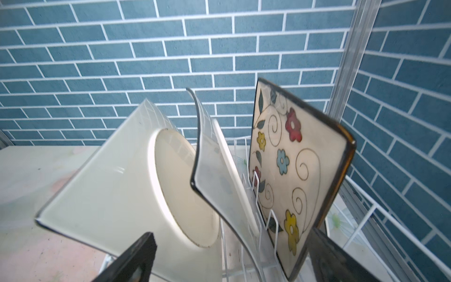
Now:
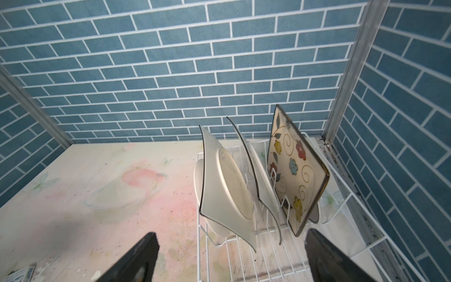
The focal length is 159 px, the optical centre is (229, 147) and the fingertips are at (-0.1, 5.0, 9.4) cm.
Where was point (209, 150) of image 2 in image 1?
[137, 126]
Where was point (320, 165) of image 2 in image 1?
[334, 130]
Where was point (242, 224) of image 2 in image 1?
[188, 254]
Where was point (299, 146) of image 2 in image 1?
[290, 122]
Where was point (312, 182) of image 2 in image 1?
[314, 175]
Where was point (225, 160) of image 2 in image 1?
[178, 150]
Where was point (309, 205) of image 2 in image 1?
[312, 220]
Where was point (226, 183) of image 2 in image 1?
[160, 180]
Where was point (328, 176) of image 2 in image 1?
[352, 149]
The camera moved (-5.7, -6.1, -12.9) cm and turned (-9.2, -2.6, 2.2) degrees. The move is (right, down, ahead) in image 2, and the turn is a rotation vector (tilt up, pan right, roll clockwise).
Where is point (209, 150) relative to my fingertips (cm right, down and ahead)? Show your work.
In image 1: (137, 126)
Lens distortion: small
With the camera's turn undone = (137, 126) rotated by (9.2, 2.6, -2.2) degrees = (142, 104)
Disparity in x = 142 − 209 = -67 px
Pixels from centre = 142 − 229 = -87 px
Depth = (focal length × move right − pixels from centre × move ahead) / disparity = (159 × (-5.7) − (-87) × (-12.9)) / (-67) = (-906.3 − 1122.3) / (-67) = -2028.6 / (-67) = 30.3 cm
Right of the camera = (x − centre x) × depth / focal length = (209 − 229) × 30.3 / 159 = -3.8 cm
Down from the camera = (y − centre y) × depth / focal length = (150 − 147) × 30.3 / 159 = 0.6 cm
From the fingertips = (right, down, depth) − fingertips = (-3.8, 0.6, 30.3) − (-0.1, 5.0, 9.4) = (-3.7, -4.4, 20.9) cm
Between the fingers? no
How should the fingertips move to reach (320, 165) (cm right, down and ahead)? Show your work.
In image 1: (334, 130)
Lens distortion: small
With the camera's turn undone = (334, 130) rotated by (9.2, 2.6, -2.2) degrees = (347, 98)
Disparity in y = 98 − 165 = -67 px
Pixels from centre = 98 − 147 = -49 px
Depth = (focal length × move down − pixels from centre × move ahead) / disparity = (159 × (-6.1) − (-49) × (-12.9)) / (-67) = (-969.9 − 632.1) / (-67) = -1602 / (-67) = 23.9 cm
Right of the camera ≈ 13.7 cm
Down from the camera ≈ 2.5 cm
From the fingertips = (right, down, depth) − fingertips = (13.7, 2.5, 23.9) − (-0.1, 5.0, 9.4) = (13.8, -2.5, 14.5) cm
Between the fingers? no
